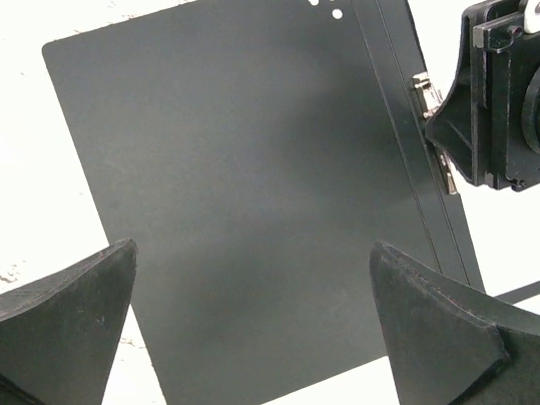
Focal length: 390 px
(1) Not the pixel distance, the real one: how far is the surface at (196, 310) from the surface at (141, 306)? [inches] Format: JSON
Solution: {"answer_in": 1.6}
(2) For this image, determine the depth of the surface at (493, 270). [inches] Format: JSON
Solution: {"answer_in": 12.5}
(3) From the surface at (16, 11), how far is the surface at (493, 270)? [inches] Format: JSON
Solution: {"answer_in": 16.3}
(4) Work out how far the surface at (196, 310) is from the camera's viewpoint. [inches] Format: JSON
Solution: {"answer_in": 11.6}
